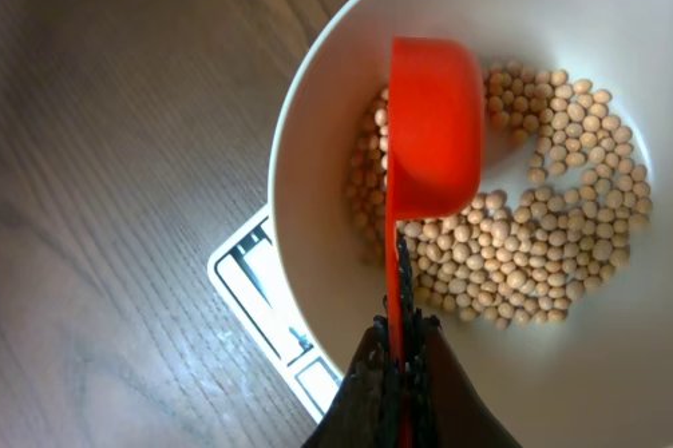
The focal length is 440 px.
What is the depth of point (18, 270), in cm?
26.5
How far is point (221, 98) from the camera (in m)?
0.248
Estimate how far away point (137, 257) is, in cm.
25.5
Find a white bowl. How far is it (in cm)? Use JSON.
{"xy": [669, 352], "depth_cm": 14.8}
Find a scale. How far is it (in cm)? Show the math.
Position in the image: (244, 265)
Opposite edges: (235, 233), (313, 418)
Size in the image = √((313 - 235)² + (418 - 233)²) = 201 px
True size ≈ 10.6 cm
Distance = focal length × true size / size in the image = 440 × 10.6 / 201 = 23.2 cm
